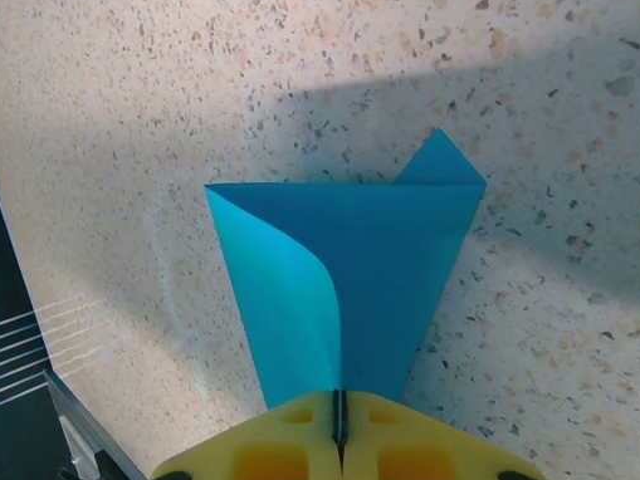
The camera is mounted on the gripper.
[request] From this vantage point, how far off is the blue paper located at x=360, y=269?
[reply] 11.3 cm
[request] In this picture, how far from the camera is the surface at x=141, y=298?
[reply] 31.4 cm
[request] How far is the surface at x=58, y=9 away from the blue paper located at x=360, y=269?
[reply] 25.9 cm
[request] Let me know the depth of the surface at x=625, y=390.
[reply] 10.3 cm
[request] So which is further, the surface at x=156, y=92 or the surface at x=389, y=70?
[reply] the surface at x=156, y=92
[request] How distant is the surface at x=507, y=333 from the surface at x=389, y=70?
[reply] 7.2 cm
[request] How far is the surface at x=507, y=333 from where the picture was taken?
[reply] 12.1 cm
